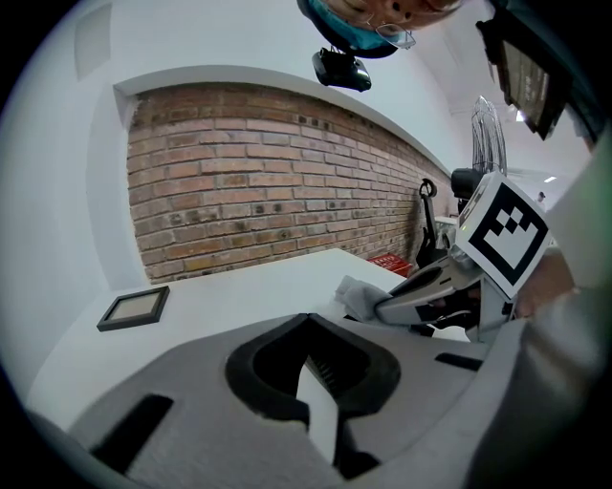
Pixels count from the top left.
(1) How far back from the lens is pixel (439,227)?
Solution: It's about 149 cm away.
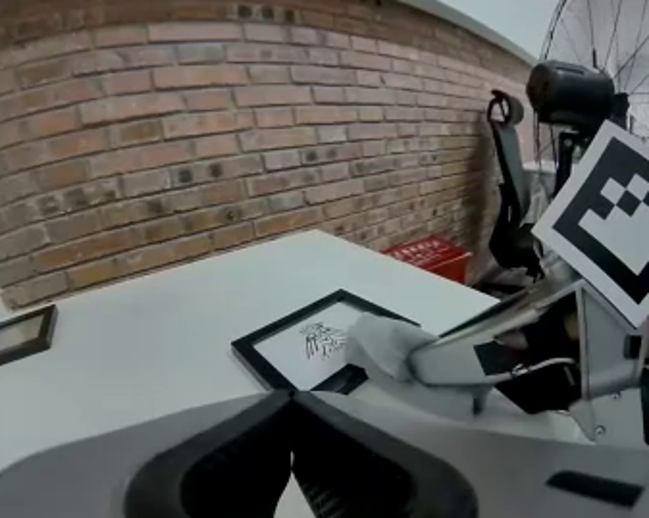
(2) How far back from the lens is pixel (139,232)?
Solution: It's about 60 cm away.
